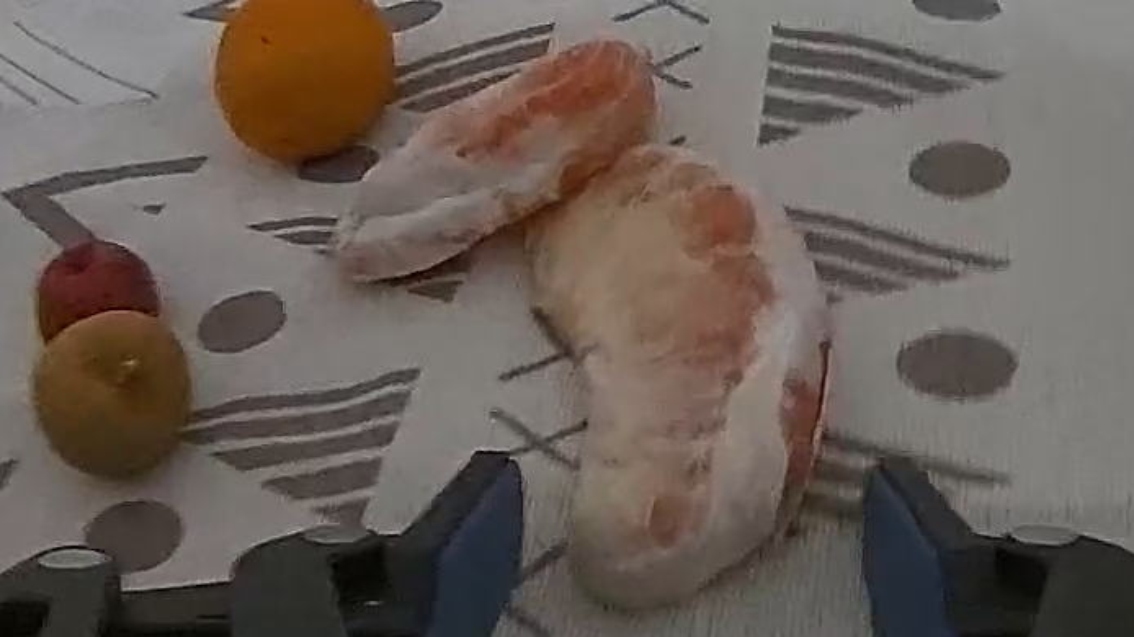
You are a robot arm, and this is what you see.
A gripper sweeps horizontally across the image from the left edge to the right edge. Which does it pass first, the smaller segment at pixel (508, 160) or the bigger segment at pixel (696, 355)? the smaller segment
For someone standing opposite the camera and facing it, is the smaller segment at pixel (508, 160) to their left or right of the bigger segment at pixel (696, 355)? right
